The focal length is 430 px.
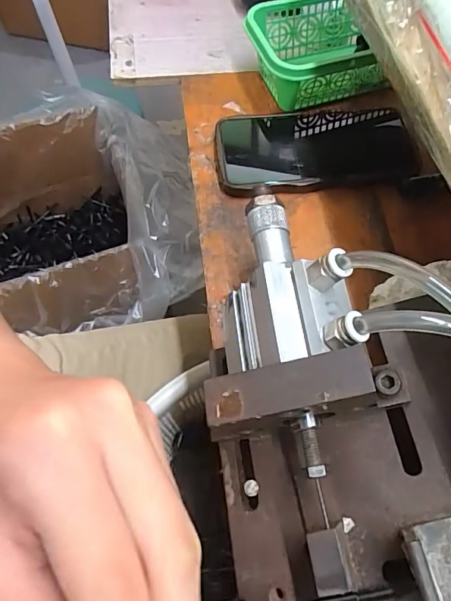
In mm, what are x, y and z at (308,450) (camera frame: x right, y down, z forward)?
(39, 68, 205)

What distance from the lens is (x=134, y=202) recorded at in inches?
23.32

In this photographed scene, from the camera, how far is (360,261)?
18.7cm

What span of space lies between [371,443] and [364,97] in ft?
1.014

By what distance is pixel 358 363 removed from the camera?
0.174m

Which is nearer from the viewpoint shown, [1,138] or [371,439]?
[371,439]

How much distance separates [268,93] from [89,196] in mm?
598

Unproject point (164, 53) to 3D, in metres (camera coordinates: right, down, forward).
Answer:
(-0.059, -0.247, 0.415)

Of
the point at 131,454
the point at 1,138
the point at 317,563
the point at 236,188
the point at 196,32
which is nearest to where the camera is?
the point at 131,454

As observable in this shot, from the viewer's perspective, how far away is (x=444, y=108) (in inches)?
7.68

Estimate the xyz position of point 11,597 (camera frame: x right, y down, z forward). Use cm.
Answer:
(-5.7, 8.0, 13.4)

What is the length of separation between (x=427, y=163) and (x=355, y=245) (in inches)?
4.45

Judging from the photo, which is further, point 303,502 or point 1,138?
point 1,138

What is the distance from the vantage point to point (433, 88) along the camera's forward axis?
0.202 meters

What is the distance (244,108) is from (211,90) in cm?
3.9

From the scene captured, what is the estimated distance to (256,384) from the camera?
18.6cm

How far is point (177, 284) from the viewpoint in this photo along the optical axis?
2.068 feet

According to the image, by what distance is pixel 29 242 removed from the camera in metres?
0.874

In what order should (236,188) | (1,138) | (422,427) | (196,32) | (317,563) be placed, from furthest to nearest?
(1,138) > (196,32) > (236,188) > (422,427) > (317,563)

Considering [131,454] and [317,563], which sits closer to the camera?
[131,454]

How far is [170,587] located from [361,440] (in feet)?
0.437

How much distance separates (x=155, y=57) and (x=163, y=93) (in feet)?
2.988

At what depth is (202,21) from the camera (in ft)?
1.414
